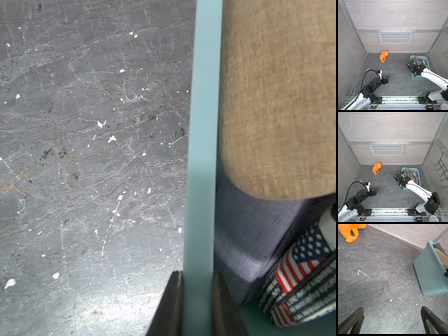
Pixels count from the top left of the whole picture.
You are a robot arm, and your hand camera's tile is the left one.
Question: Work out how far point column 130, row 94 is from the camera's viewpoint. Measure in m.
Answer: 0.285 m.

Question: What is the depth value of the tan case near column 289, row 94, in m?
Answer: 0.075 m.

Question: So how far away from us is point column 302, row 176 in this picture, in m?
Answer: 0.070 m.

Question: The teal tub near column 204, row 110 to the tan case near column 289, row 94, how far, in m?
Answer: 0.038 m.

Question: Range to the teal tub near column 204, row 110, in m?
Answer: 0.096 m.

